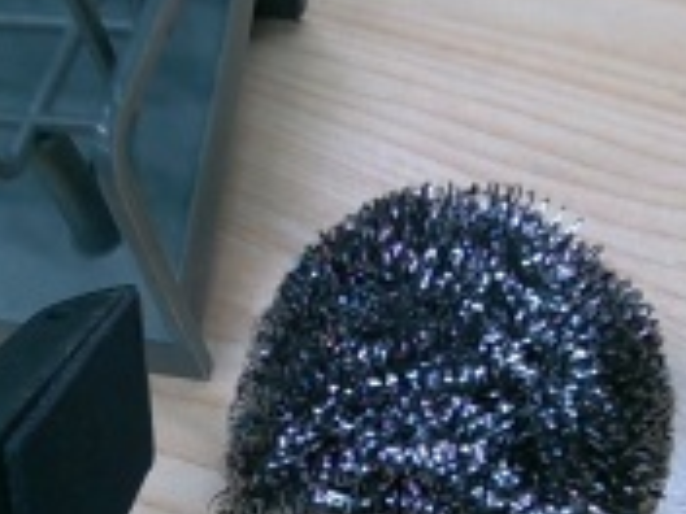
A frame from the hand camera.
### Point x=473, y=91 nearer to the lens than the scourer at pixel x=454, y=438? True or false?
false

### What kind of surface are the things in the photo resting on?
They are on a pale surface with a wood grain.

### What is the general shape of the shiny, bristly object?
Rounded, like a dome or ball

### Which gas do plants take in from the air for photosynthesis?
Carbon dioxide

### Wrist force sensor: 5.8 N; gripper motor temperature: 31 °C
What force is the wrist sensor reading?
5.8 N

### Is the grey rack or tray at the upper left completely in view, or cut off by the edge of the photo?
It is cut off by the edge of the photo.

